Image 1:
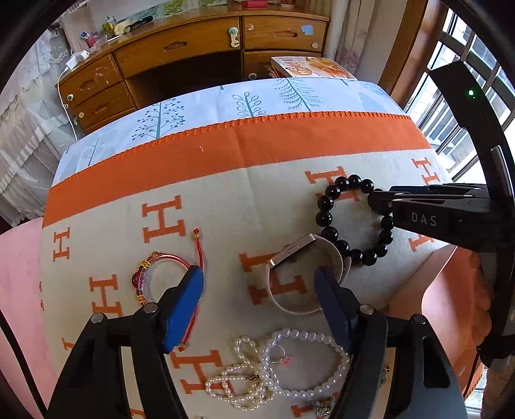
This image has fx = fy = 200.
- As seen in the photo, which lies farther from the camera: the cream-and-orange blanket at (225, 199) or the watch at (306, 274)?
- the cream-and-orange blanket
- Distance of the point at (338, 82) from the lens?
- ~27.8cm
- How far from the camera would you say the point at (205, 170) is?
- ~19.8cm
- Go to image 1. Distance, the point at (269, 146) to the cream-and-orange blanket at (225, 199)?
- ~8.0cm
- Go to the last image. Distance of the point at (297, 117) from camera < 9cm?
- no
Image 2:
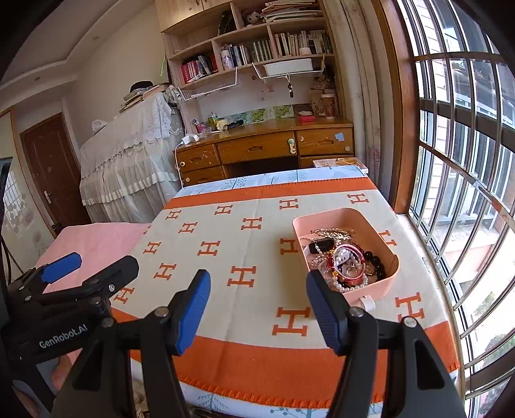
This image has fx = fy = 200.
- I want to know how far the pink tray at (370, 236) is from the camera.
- ~29.1cm
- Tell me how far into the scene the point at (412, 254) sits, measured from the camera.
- ~26.6cm
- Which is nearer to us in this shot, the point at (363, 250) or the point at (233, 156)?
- the point at (363, 250)
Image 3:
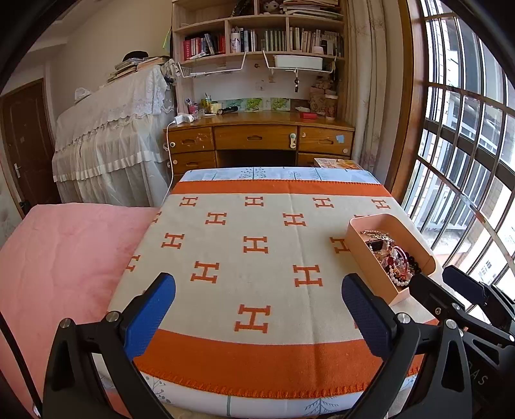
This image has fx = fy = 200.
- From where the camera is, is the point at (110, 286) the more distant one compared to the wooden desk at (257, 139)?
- no
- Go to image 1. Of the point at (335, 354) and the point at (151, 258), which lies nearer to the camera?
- the point at (335, 354)
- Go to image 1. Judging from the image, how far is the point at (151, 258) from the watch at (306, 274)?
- ~13.8cm
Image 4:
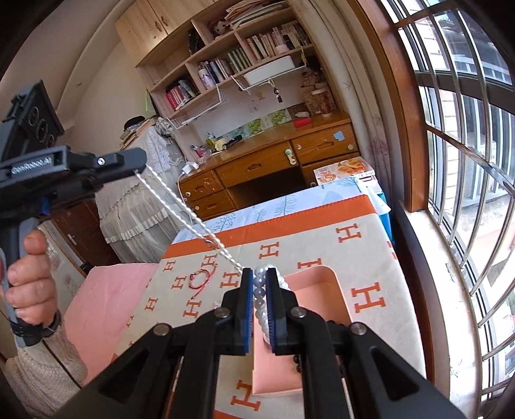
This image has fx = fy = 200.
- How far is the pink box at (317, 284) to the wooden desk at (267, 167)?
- ~87.4cm
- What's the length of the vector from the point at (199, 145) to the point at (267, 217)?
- ~131.4cm
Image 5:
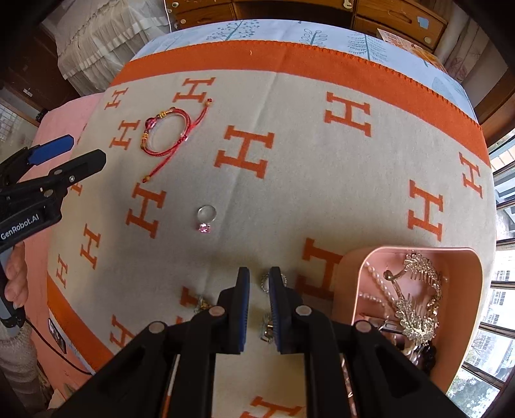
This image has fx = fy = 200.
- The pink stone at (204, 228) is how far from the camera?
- ~15.3cm
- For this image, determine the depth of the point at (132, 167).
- ~18.0cm
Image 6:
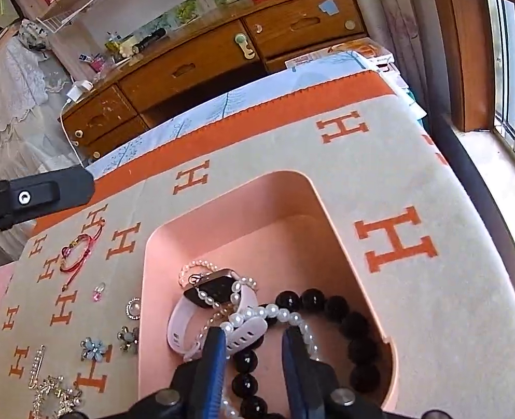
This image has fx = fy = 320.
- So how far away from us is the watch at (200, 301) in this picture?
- ~21.0cm
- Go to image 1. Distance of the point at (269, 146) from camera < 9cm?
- no
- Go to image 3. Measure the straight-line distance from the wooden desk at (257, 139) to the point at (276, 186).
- ~65.4cm
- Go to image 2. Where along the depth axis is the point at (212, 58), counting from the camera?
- ~105.7cm
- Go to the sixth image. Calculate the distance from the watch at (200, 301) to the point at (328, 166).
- ~15.6cm
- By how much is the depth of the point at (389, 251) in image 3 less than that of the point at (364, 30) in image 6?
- 53.0cm
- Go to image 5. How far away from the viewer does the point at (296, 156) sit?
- ~15.3cm
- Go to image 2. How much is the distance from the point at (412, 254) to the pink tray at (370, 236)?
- ~9.4cm
